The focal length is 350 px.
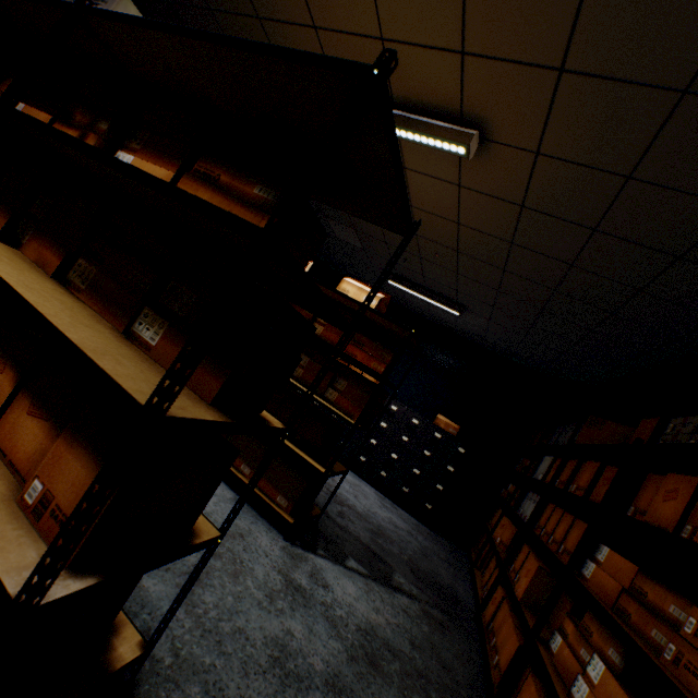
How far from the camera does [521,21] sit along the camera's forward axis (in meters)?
1.55

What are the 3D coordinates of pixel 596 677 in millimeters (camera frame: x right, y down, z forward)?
(1032, 1374, 1458)

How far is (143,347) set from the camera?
103 cm

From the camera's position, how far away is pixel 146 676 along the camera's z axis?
1174 millimetres

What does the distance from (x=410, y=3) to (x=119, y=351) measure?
2.12 metres

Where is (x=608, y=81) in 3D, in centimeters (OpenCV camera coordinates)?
(116, -120, 157)

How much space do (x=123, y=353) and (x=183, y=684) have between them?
1200 millimetres

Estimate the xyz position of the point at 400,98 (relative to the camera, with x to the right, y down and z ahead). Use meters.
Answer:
(0.34, -1.65, 2.30)

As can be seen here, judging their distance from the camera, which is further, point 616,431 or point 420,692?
point 616,431

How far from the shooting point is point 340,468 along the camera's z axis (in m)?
2.96

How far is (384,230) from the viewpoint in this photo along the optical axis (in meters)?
4.21

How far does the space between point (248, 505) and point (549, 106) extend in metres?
3.14

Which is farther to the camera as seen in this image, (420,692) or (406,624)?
(406,624)

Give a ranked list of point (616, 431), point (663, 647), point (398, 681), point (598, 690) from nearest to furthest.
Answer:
1. point (663, 647)
2. point (598, 690)
3. point (398, 681)
4. point (616, 431)

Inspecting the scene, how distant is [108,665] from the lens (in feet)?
3.39

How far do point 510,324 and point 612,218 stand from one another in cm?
247

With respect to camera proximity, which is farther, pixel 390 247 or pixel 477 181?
pixel 390 247

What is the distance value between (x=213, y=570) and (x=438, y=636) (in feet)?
5.78

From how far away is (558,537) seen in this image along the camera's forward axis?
8.20 ft

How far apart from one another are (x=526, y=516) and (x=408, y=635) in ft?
5.67

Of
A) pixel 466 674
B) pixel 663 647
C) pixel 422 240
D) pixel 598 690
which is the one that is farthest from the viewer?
pixel 422 240

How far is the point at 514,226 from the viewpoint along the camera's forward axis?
110 inches

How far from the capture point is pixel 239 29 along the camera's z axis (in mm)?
2570
